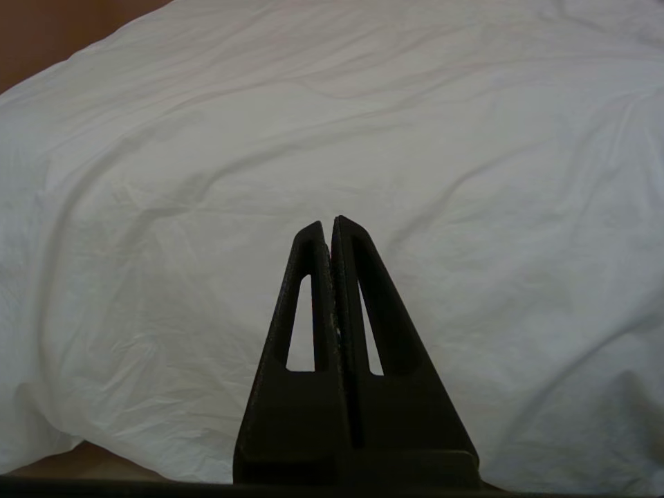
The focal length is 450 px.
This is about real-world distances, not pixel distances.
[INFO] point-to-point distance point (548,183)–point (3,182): 0.564 metres
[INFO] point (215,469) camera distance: 0.546 metres
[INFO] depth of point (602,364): 0.425 metres
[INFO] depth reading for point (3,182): 0.465 metres
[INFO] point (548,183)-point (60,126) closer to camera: Point (548,183)
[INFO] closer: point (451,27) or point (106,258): Point (106,258)
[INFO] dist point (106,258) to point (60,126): 0.187 metres
